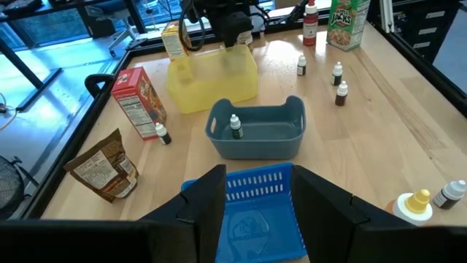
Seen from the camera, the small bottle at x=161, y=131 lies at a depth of 17.0 in.
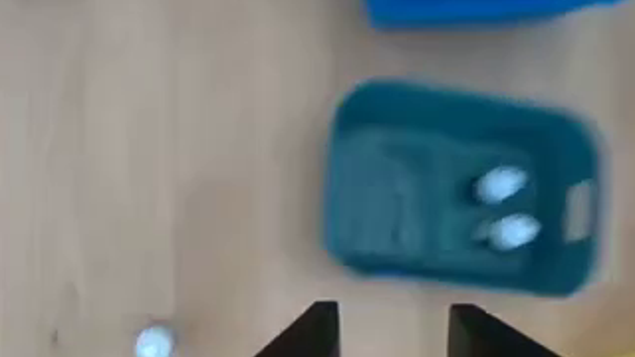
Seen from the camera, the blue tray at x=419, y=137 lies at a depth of 15.4 in.
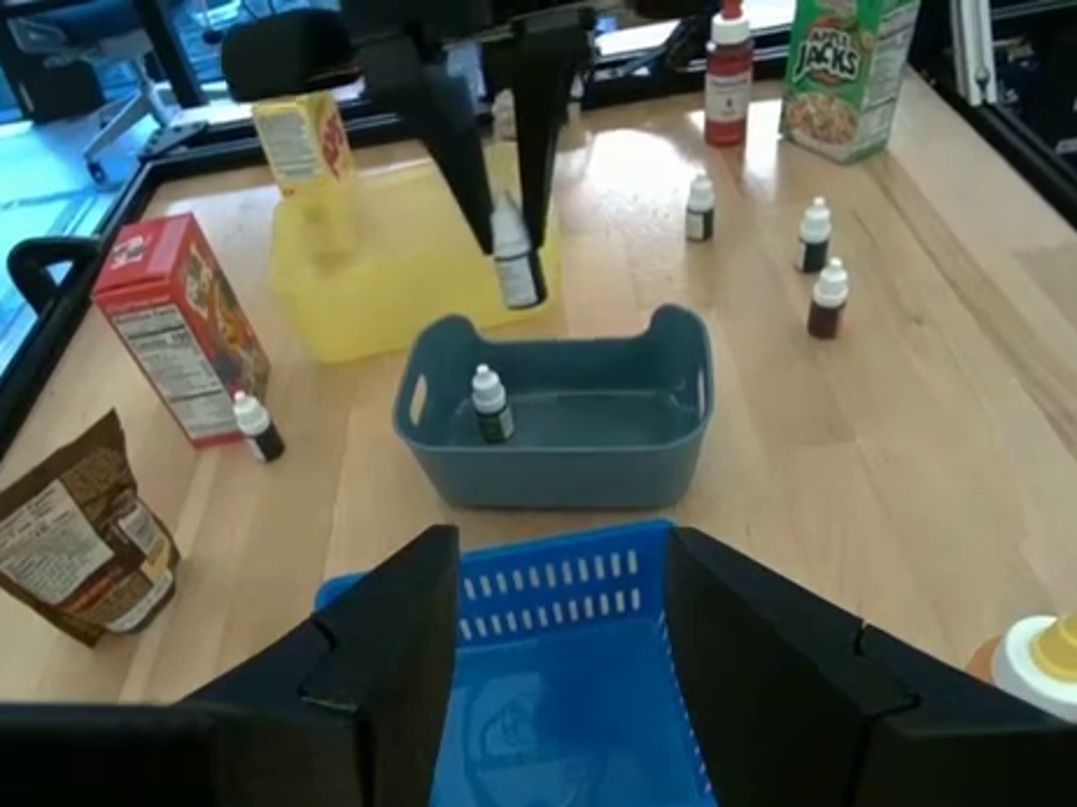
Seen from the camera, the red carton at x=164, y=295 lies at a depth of 15.4 in.
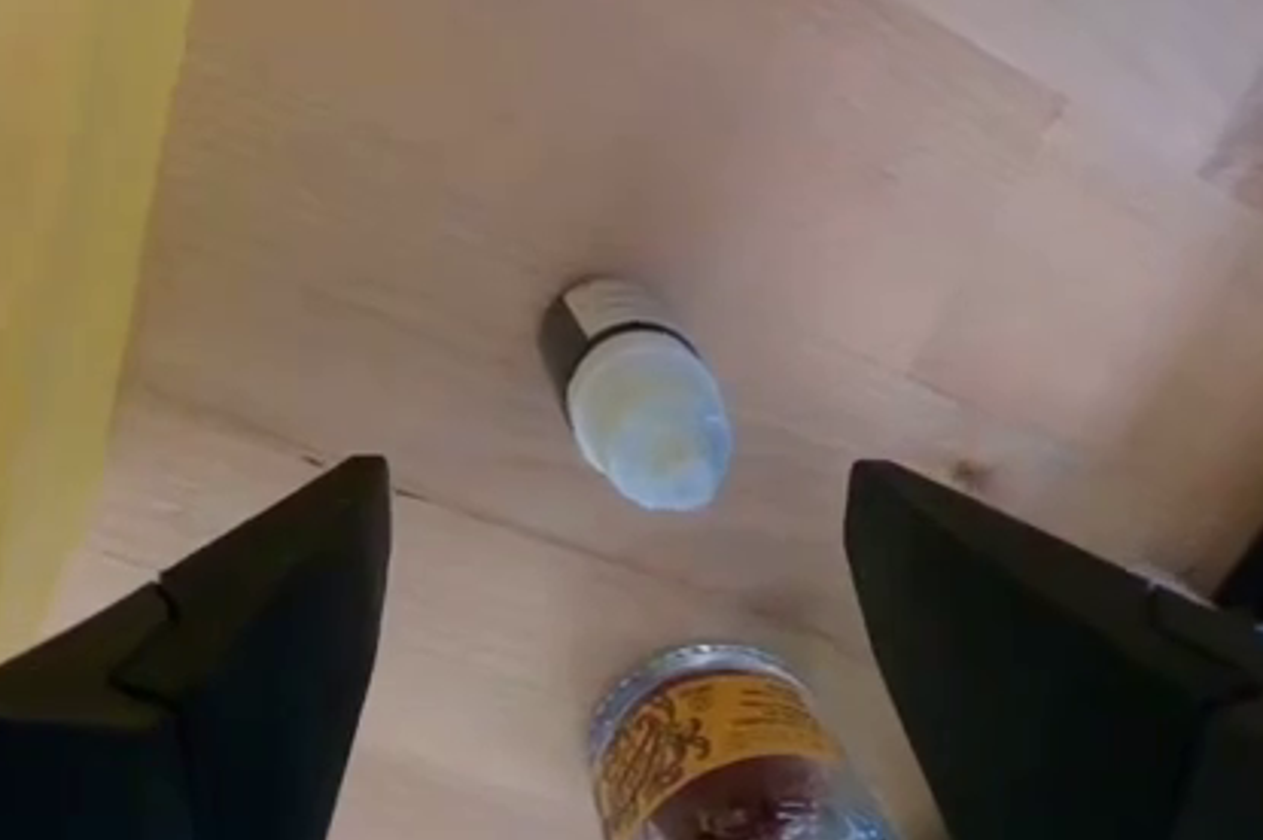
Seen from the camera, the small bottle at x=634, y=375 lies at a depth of 4.4 in.
